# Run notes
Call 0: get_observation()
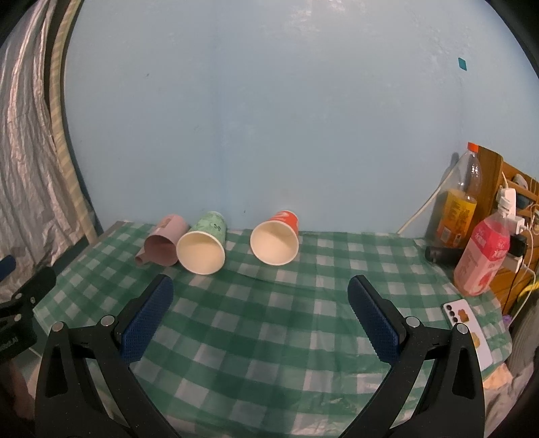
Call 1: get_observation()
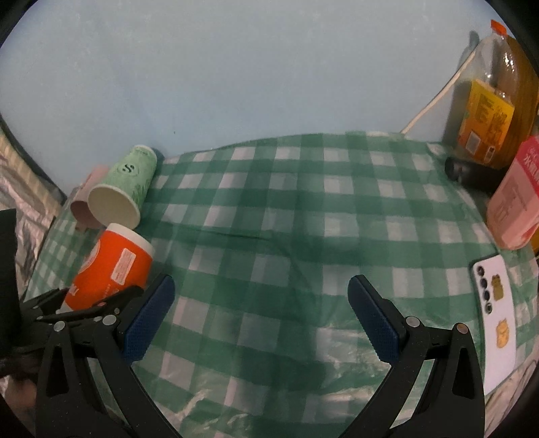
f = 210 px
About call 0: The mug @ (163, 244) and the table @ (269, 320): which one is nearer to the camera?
The table
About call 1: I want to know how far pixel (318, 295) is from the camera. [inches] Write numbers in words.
Seven inches
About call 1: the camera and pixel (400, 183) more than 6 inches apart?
Yep
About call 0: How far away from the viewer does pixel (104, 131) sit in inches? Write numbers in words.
Sixteen inches
